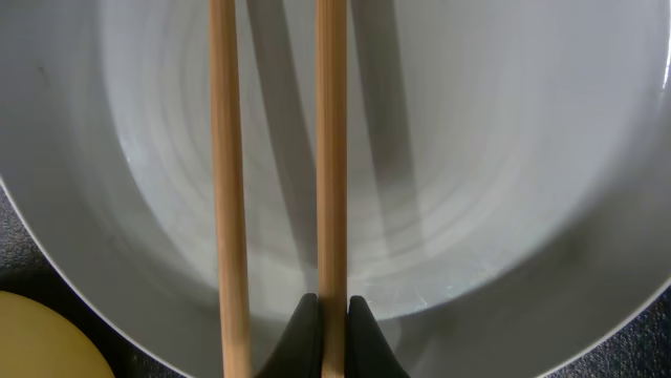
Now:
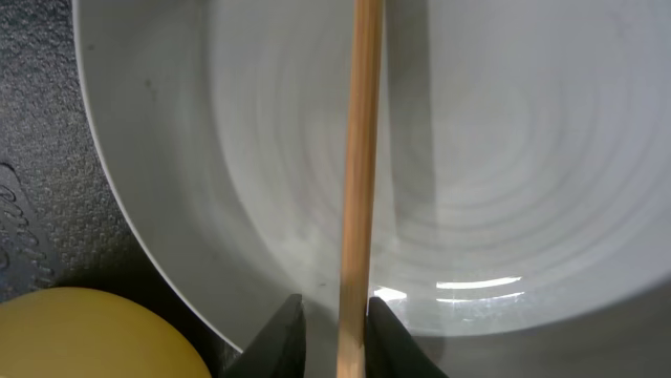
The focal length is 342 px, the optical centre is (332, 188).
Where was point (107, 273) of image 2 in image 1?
[14, 274]
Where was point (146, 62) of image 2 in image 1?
[33, 47]
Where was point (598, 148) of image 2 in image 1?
[452, 108]
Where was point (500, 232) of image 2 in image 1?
[380, 200]
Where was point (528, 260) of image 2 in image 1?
[413, 229]
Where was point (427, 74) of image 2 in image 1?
[288, 49]
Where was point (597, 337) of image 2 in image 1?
[491, 308]
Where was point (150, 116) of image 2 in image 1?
[39, 97]
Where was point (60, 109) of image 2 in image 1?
out of view
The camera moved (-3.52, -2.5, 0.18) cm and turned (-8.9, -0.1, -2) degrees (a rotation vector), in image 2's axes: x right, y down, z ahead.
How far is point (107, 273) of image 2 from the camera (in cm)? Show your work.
In image 1: (14, 274)
Lens distortion: small
With the camera's turn undone = (14, 274) rotated by (8.9, 0.1, 2) degrees = (21, 208)
Parallax in x = 21 - 107 = -86 px
Pixels from centre = 21 - 332 = -311 px
Depth = (focal length * move right - pixels from centre * move ahead) / parallax = (342 * (-3.52) - (-311) * 0.18) / (-86) = (-1203.84 - (-55.98)) / (-86) = -1147.86 / (-86) = 13.3 cm
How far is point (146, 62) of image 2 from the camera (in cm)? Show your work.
In image 1: (33, 47)
Lens distortion: small
With the camera's turn undone = (33, 47) rotated by (8.9, 0.1, 2) degrees = (15, -31)
Parallax in x = 15 - 146 = -131 px
Pixels from centre = 15 - 332 = -317 px
Depth = (focal length * move right - pixels from centre * move ahead) / parallax = (342 * (-3.52) - (-317) * 0.18) / (-131) = (-1203.84 - (-57.06)) / (-131) = -1146.78 / (-131) = 8.8 cm
